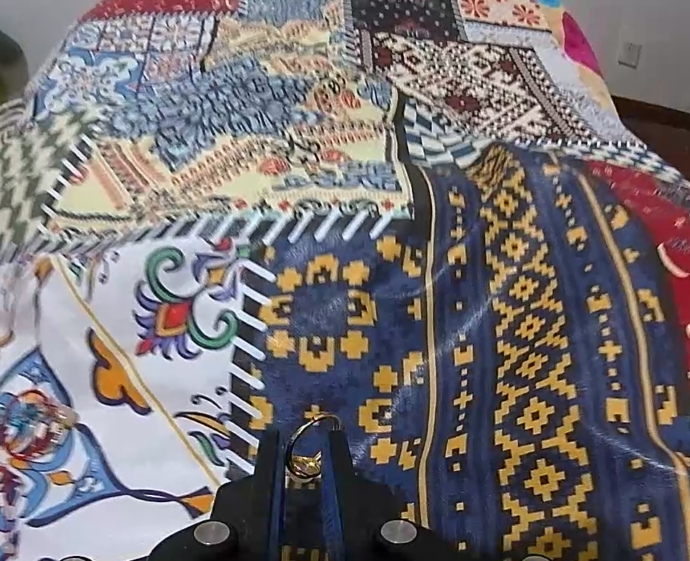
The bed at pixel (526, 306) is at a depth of 14cm.
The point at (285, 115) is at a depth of 26cm.
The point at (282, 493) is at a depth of 9cm.
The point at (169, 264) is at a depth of 16cm.
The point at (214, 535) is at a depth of 7cm.
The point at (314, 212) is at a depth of 17cm.
